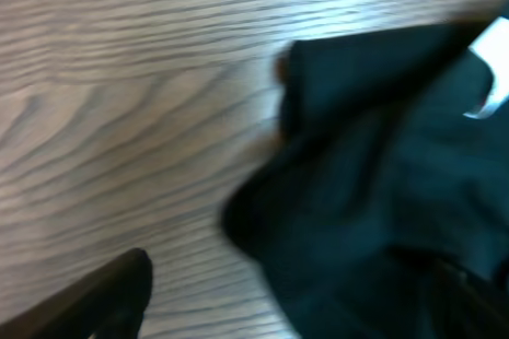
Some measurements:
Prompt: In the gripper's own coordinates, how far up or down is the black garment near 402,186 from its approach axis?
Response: 28 millimeters down

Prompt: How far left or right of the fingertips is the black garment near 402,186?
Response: 57 millimeters to the right

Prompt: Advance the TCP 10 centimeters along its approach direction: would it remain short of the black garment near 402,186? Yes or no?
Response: No

